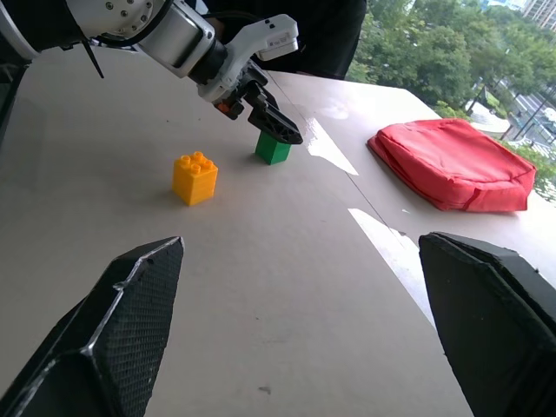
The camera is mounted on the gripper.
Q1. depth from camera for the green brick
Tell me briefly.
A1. 16.6 inches or so.

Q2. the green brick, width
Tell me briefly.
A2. My estimate is 1.6 inches.

